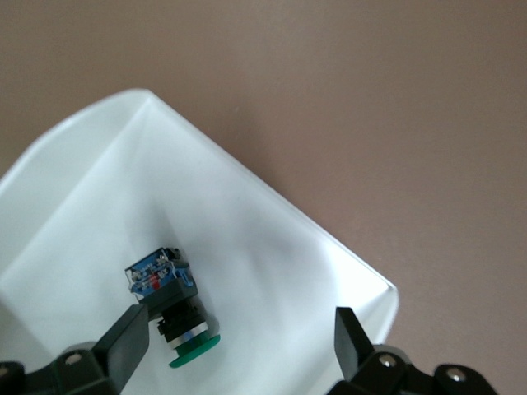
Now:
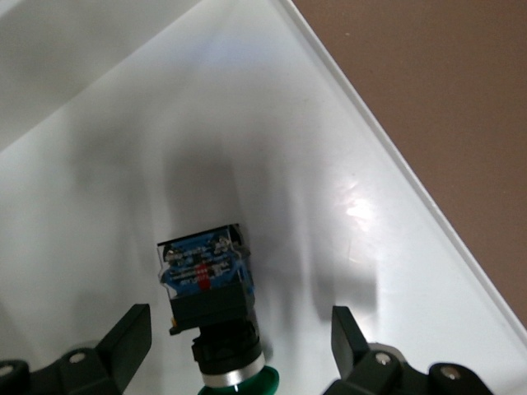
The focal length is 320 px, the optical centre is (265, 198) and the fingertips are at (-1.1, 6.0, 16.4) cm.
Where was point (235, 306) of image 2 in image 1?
[176, 293]
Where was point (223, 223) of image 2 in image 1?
[159, 246]
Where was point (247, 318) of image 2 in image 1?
[187, 301]
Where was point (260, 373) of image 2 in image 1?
[203, 332]
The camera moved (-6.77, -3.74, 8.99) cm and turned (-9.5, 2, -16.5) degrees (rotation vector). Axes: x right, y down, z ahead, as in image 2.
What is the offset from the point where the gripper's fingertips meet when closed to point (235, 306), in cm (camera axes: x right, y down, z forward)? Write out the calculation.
In image 1: (176, 293)
Lens distortion: small
Corrected for the turn = (176, 293) rotated by (9.5, -2, 16.5) degrees = (151, 209)
Disparity in y = 209 - 306 = -97 px
Pixels from centre = 209 - 198 = 11 px
Depth = (focal length × move down - pixels from centre × move ahead) / disparity = (320 × (-3.74) - 11 × 8.99) / (-97) = (-1196.8 - 98.89) / (-97) = -1295.69 / (-97) = 13.4 cm
Right of the camera = (x - centre x) × depth / focal length = (235 - 265) × 13.4 / 320 = -1.3 cm
Down from the camera = (y - centre y) × depth / focal length = (306 - 198) × 13.4 / 320 = 4.5 cm
From the fingertips = (right, down, depth) - fingertips = (-1.3, 4.5, 13.4) - (-1.1, 6.0, 16.4) = (-0.2, -1.5, -3.0) cm
Between the fingers? maybe
